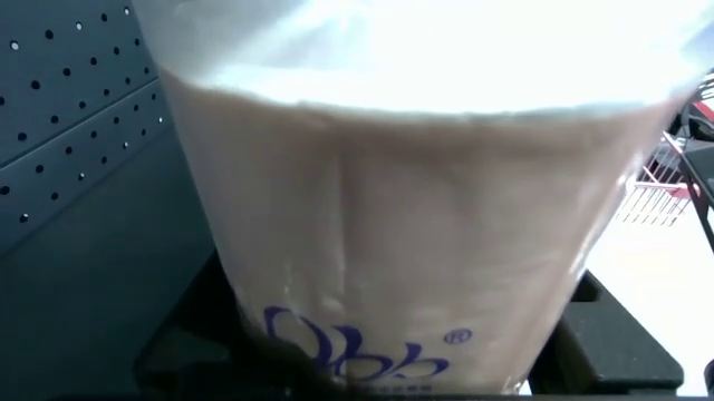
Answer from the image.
pixel 11,212 depth estimate ... 24.2 centimeters
sensor-to-pixel 9,135 distance ... 22.6 centimeters
range pixel 11,212 to pixel 9,135 ... 5.3 centimeters
